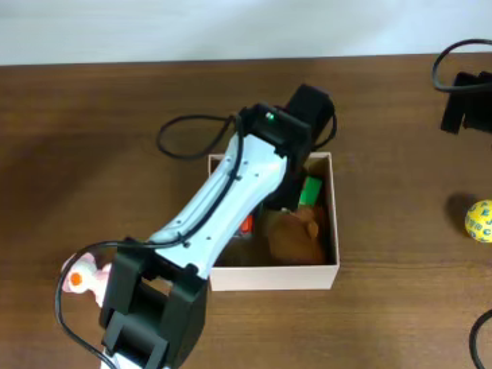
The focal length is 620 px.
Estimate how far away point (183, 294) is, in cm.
55.1
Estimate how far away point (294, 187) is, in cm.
84.7
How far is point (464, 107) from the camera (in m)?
0.700
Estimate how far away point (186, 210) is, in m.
0.599
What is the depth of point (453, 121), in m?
0.705
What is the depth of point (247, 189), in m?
0.619
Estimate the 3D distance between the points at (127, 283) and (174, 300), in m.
0.051
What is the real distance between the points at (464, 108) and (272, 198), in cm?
26.8
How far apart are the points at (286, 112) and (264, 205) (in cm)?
20.0
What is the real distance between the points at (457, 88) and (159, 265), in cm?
39.7
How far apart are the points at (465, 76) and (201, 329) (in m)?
0.415
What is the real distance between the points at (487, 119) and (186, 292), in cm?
38.8
